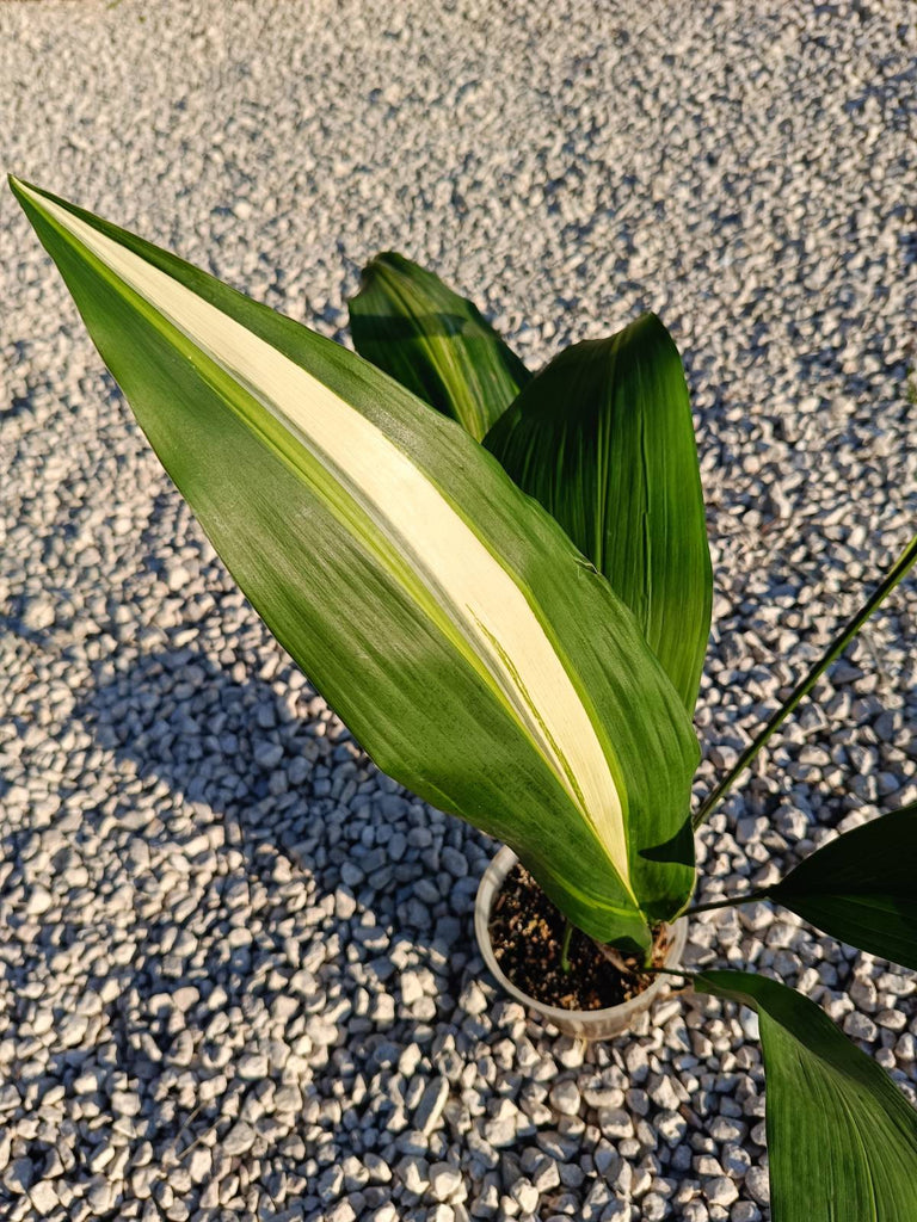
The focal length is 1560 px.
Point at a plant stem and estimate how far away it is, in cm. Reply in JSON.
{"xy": [727, 902], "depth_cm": 93.8}
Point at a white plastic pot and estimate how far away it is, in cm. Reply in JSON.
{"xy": [558, 1014], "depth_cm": 101.5}
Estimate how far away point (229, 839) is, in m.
1.232
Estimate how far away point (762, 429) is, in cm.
147.5
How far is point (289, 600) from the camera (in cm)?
70.1
